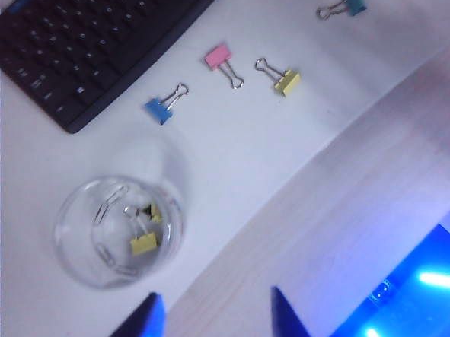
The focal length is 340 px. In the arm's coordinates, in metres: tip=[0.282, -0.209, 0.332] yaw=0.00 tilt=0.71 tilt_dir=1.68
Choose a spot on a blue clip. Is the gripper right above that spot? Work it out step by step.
Blue clip: pixel (156, 107)
Spot straight below the gripper: (265, 249)
Gap right in the image ≈ -0.116 m
Gap up in the image ≈ 0.148 m
Image right, in the arm's axes = (cos(yaw), sin(yaw)) = (cos(0.00), sin(0.00)) = (1.000, 0.000)
Image up, in the arm's axes = (-sin(yaw), cos(yaw)) = (0.000, 1.000)
Move = gap right × image right + gap up × image up = -0.116 × (1.000, 0.000) + 0.148 × (0.000, 1.000) = (-0.116, 0.148) m
Goal = tip + move = (0.282, -0.209) + (-0.116, 0.148) = (0.166, -0.061) m
Length of the move = √((-0.116)² + 0.148²) = 0.188 m
Lined up (within 0.02 m)? 0.188 ≥ 0.02, so no
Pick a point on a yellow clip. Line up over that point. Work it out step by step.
Yellow clip: pixel (142, 244)
Spot straight below the gripper: (265, 249)
Gap right in the image ≈ -0.120 m
Gap up in the image ≈ 0.005 m
Image right, in the arm's axes = (cos(yaw), sin(yaw)) = (cos(0.00), sin(0.00)) = (1.000, 0.000)
Image up, in the arm's axes = (-sin(yaw), cos(yaw)) = (0.000, 1.000)
Move = gap right × image right + gap up × image up = -0.120 × (1.000, 0.000) + 0.005 × (0.000, 1.000) = (-0.120, 0.005) m
Goal = tip + move = (0.282, -0.209) + (-0.120, 0.005) = (0.162, -0.204) m
Length of the move = √((-0.120)² + 0.005²) = 0.120 m
Already lined up (within 0.02 m)? 0.120 ≥ 0.02, so no
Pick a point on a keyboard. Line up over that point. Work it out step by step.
Keyboard: pixel (80, 39)
Spot straight below the gripper: (265, 249)
Gap right in the image ≈ -0.191 m
Gap up in the image ≈ 0.212 m
Image right, in the arm's axes = (cos(yaw), sin(yaw)) = (cos(0.00), sin(0.00)) = (1.000, 0.000)
Image up, in the arm's axes = (-sin(yaw), cos(yaw)) = (0.000, 1.000)
Move = gap right × image right + gap up × image up = -0.191 × (1.000, 0.000) + 0.212 × (0.000, 1.000) = (-0.191, 0.212) m
Goal = tip + move = (0.282, -0.209) + (-0.191, 0.212) = (0.091, 0.003) m
Length of the move = √((-0.191)² + 0.212²) = 0.285 m
Already lined up (within 0.02 m)? 0.285 ≥ 0.02, so no
